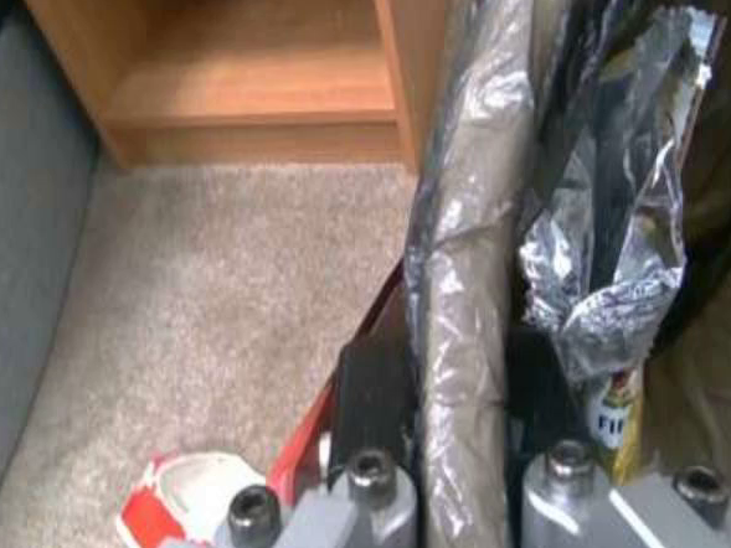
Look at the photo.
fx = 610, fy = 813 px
Q: What's the front-to-back distance from pixel (101, 492) to pixel (98, 310), relative to the camera?
A: Looks like 0.120 metres.
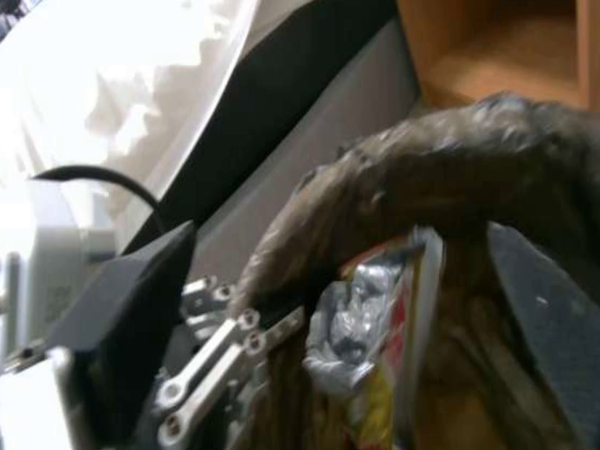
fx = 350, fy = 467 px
Q: What's the front-to-back distance from pixel (59, 78) to pixel (256, 33), relative to the camera?
A: Looks like 0.094 metres.
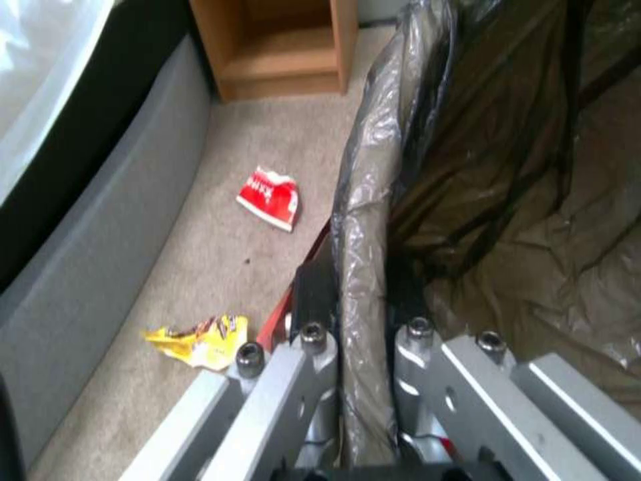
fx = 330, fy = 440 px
Q: What's the front-to-back distance from pixel (99, 196) to pixel (254, 52), relative to the camera?
A: Looks like 0.508 metres.
